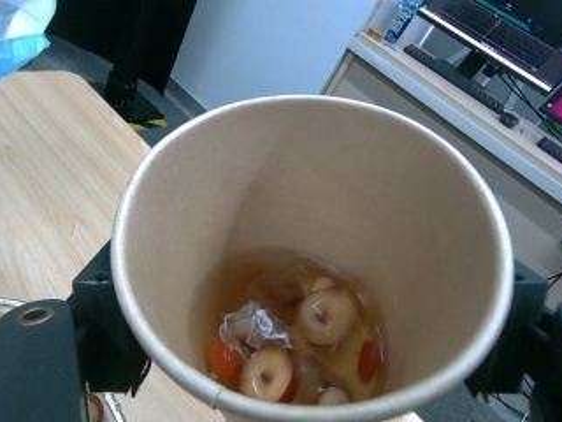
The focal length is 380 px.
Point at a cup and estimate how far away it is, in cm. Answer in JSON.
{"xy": [313, 174], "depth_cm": 11.7}
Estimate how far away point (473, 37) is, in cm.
145.6
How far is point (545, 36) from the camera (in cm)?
133.3
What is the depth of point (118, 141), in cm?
55.8
